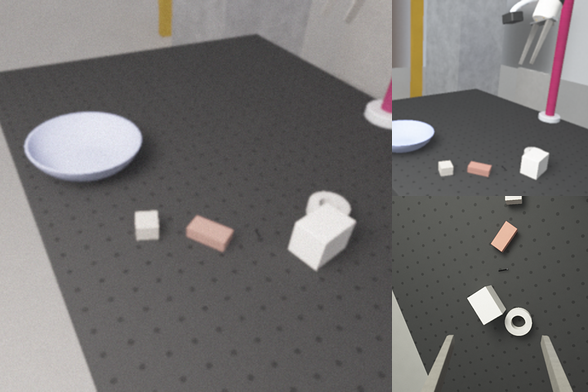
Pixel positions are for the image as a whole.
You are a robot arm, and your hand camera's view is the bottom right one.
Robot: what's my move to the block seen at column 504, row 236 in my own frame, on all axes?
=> Right: 0.4 in / up: 0.1 in / forward: 11.4 in.
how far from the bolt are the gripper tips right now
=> 11.1 in.
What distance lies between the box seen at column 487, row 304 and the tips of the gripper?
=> 9.4 in.
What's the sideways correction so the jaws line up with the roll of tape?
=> Right: 1.3 in.
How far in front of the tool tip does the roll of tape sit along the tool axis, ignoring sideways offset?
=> 8.0 in.
